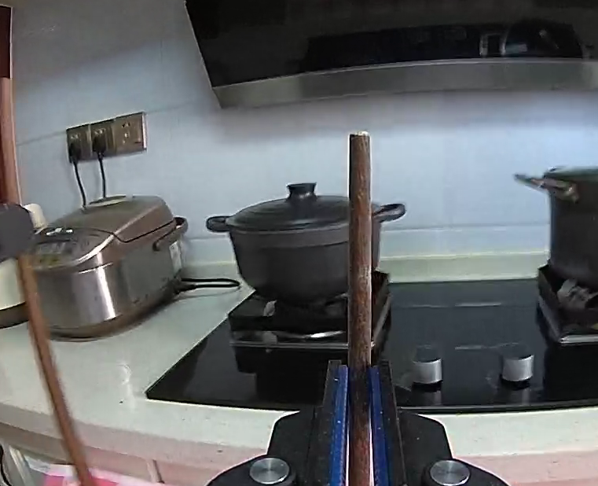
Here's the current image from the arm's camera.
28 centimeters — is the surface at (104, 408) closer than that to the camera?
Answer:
no
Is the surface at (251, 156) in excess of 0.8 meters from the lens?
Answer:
yes
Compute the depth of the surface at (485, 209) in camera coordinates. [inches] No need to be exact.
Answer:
I'd estimate 36 inches.
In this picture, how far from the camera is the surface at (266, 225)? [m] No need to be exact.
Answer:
0.67 meters.
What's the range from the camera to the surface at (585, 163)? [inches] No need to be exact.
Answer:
I'd say 33 inches.
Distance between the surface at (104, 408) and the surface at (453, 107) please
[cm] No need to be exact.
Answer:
Straight line: 80 centimeters.
